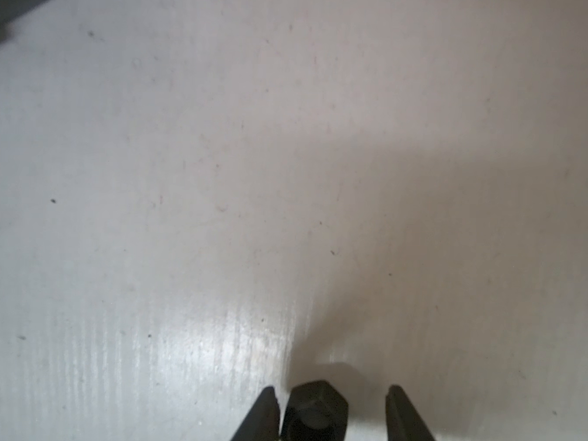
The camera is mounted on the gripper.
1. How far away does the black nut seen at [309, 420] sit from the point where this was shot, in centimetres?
9.7 cm.
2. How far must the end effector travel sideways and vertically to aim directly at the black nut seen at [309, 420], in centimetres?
Left: 0.7 cm, down: 0.6 cm.
